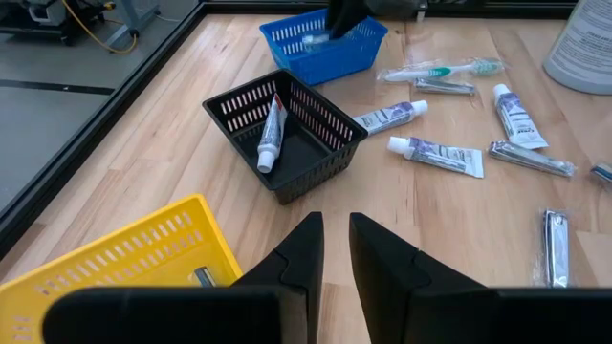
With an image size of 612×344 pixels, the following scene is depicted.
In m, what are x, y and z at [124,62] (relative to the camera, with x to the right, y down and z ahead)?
(-1.380, -0.845, 2.303)

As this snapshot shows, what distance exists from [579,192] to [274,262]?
363 millimetres

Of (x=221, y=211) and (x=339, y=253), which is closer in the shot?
(x=339, y=253)

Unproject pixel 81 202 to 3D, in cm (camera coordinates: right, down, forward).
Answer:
(-24.3, 2.9, 32.9)

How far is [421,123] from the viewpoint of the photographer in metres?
0.381

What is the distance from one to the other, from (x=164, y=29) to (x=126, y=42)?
12.96 inches

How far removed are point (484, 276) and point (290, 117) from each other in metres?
0.271

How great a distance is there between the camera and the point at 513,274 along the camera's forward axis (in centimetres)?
25.6

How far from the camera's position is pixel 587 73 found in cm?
39.1

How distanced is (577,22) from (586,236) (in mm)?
280

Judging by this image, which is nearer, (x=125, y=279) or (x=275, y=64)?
(x=125, y=279)

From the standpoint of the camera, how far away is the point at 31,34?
2.491m

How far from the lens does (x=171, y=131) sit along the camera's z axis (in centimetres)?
39.6

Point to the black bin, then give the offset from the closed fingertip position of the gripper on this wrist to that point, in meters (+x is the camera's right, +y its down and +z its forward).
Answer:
(288, 135), offset (-0.035, -0.067, 0.267)

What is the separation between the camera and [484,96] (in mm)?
407

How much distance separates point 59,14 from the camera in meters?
2.424

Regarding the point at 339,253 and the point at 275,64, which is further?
the point at 275,64

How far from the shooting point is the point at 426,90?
41.7 centimetres
